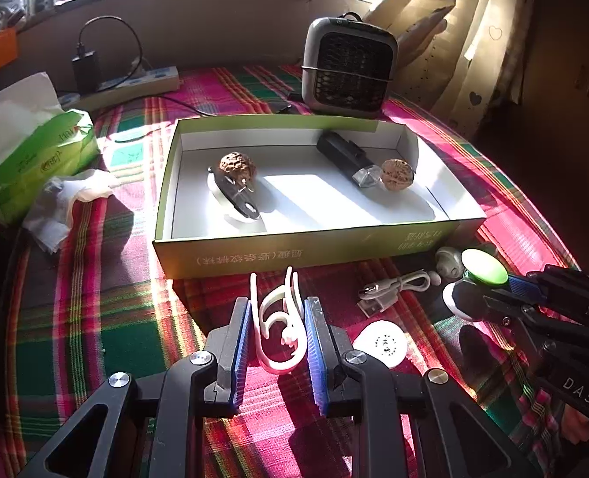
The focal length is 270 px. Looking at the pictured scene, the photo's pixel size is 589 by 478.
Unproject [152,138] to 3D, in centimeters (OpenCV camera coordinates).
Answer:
(-15.0, -10.8, 24.7)

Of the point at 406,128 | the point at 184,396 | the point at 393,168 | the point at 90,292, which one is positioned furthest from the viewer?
the point at 406,128

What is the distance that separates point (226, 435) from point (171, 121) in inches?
12.21

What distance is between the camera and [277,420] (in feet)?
0.365

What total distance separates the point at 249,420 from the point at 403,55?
0.688 metres

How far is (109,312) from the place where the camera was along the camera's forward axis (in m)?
0.129

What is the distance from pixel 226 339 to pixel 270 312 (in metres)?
0.045

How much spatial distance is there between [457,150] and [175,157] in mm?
381

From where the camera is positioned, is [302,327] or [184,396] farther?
[302,327]

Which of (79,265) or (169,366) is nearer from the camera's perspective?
(169,366)

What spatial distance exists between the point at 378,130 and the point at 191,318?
0.836 ft

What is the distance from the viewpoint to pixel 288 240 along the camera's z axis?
0.143m

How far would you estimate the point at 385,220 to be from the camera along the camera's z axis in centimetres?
21.0

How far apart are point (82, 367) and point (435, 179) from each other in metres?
0.317

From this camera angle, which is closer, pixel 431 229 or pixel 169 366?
pixel 169 366

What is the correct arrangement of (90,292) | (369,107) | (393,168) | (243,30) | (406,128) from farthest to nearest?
(243,30), (369,107), (406,128), (393,168), (90,292)

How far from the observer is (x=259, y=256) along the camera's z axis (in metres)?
0.149

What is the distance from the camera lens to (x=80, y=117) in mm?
192

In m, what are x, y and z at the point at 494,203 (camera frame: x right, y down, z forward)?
(0.251, -0.043, 0.269)

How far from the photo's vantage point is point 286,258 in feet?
0.515

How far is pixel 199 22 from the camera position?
1.315 feet

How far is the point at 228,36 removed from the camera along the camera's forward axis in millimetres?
448

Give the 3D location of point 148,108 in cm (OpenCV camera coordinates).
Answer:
(-19.4, -17.7, 29.7)
